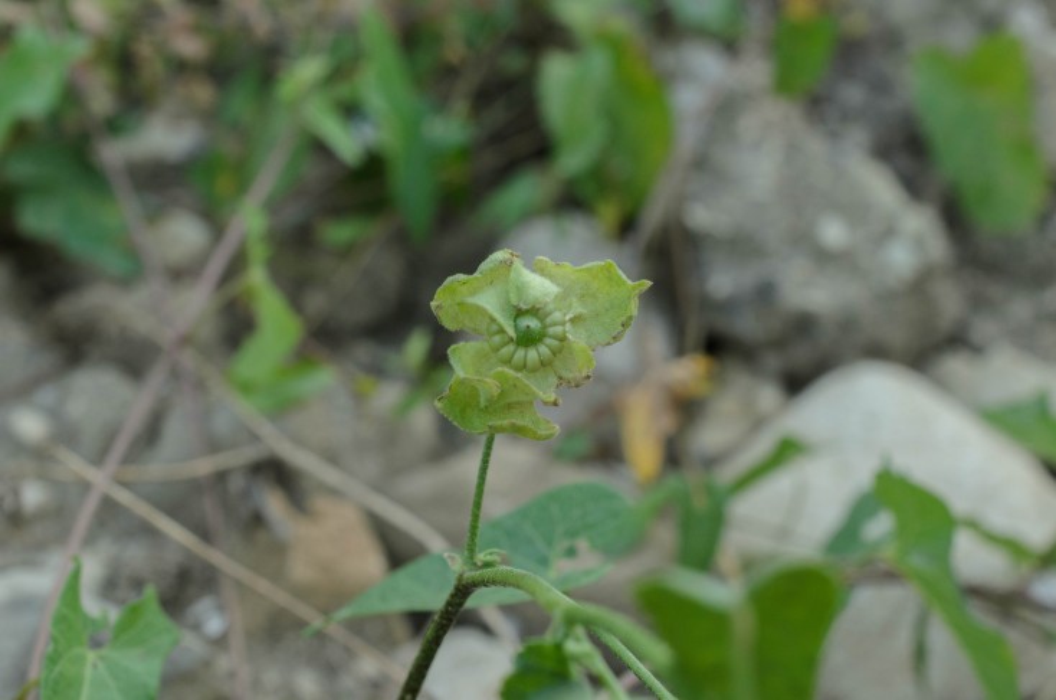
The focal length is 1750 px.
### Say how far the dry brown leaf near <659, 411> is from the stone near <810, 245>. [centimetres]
6.9 centimetres

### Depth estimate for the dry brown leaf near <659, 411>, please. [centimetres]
41.0 centimetres

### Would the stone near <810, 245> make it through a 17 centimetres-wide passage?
Yep

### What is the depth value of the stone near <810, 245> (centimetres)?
44.7 centimetres

